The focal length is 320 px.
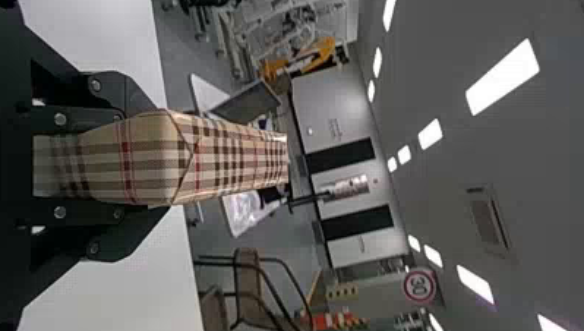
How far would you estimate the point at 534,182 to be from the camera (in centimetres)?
267.1

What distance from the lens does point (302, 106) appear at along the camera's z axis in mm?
9695

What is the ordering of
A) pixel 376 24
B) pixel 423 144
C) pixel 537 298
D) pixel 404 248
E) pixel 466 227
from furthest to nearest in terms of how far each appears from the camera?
1. pixel 404 248
2. pixel 376 24
3. pixel 423 144
4. pixel 466 227
5. pixel 537 298

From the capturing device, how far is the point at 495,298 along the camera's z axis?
13.520 feet

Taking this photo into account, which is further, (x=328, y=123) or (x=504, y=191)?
(x=328, y=123)

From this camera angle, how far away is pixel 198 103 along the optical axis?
111.3 cm

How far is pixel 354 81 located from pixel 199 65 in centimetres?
692.0

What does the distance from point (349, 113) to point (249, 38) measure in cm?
475.9

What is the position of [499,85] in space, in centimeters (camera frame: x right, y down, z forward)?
(185.4, -71.3, 277.0)

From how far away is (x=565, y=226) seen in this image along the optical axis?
2.418 meters

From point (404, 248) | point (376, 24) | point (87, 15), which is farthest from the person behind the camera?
point (404, 248)

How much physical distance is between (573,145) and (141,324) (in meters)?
2.764

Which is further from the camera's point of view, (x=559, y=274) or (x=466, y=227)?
(x=466, y=227)

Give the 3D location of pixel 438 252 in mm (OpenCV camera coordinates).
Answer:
(3027, 1804, 6486)

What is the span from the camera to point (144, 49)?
2.047 ft

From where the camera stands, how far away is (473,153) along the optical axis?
3724mm

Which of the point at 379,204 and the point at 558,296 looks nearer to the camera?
the point at 558,296

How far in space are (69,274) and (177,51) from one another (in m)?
2.966

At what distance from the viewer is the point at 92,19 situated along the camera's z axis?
19.63 inches

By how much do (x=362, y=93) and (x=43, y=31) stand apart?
961.7cm

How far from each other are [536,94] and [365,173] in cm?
723.5

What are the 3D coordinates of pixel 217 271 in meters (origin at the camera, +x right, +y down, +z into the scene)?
(-0.603, 0.860, 2.585)

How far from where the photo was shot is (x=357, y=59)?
9426 mm
